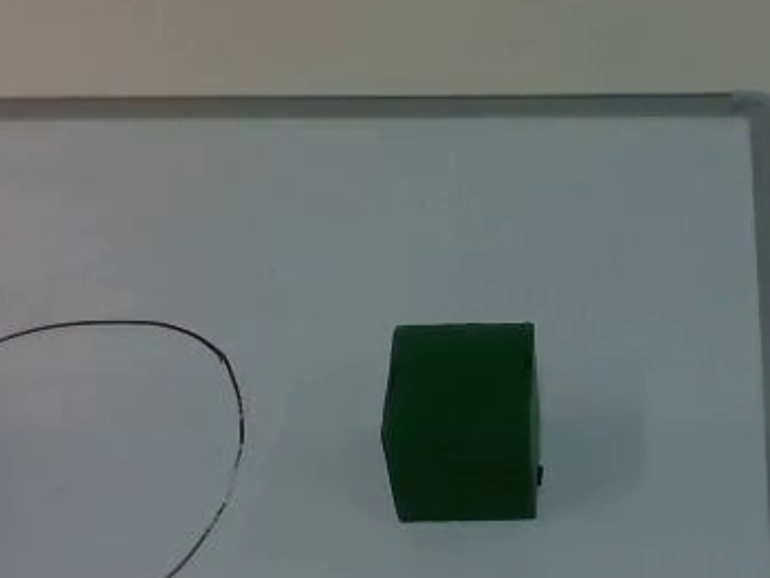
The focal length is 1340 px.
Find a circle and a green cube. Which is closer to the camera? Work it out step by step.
Circle: pixel (49, 473), depth: about 49.8 cm
Green cube: pixel (460, 420), depth: about 43.9 cm
Compare the depths: 43.9 < 49.8
Answer: green cube
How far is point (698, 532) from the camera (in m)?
0.47
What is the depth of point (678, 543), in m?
0.46
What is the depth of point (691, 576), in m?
0.45
